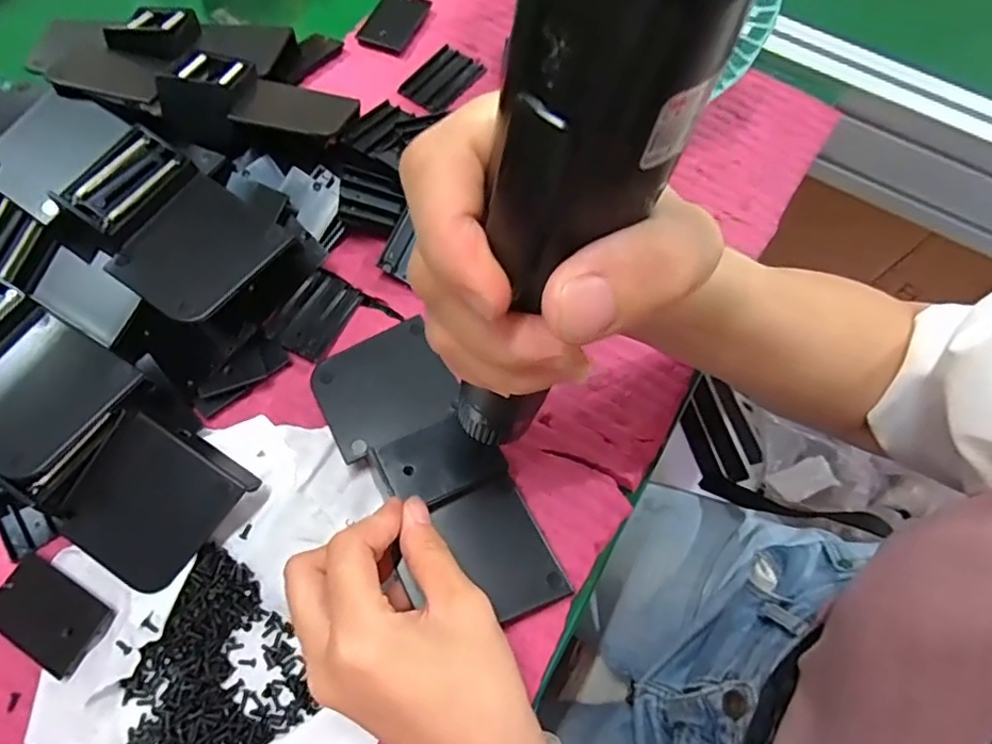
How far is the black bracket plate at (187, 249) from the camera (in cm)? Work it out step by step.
Edge pixels: (145, 301), (246, 205)
Actual span ≈ 7.0 cm
Apparent span = √((246 − 145)² + (301 − 205)²) = 139 px
Focal length ≈ 610 px
Depth = focal length × actual span / apparent span = 610 × 7.0 / 139 = 30.7 cm
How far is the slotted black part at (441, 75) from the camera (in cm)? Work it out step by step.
Edge pixels: (417, 106), (470, 56)
Actual span ≈ 5.0 cm
Apparent span = √((470 − 417)² + (106 − 56)²) = 73 px
Depth = focal length × actual span / apparent span = 610 × 5.0 / 73 = 41.8 cm
